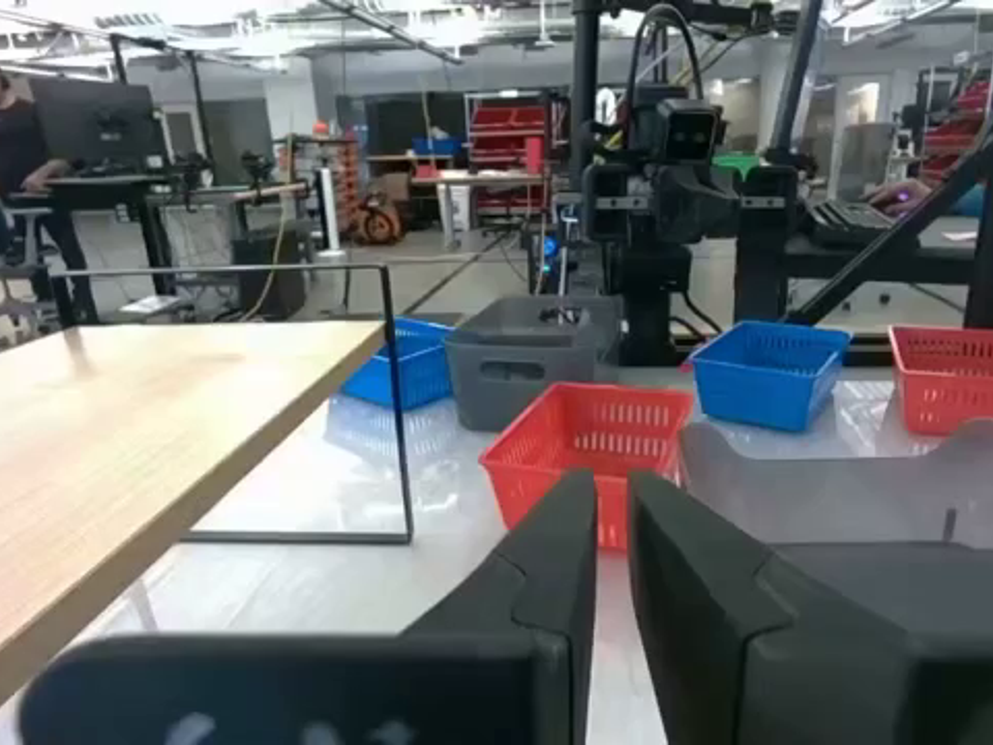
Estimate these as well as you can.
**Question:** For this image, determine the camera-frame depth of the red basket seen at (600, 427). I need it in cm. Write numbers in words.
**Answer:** Fifty-five centimetres.

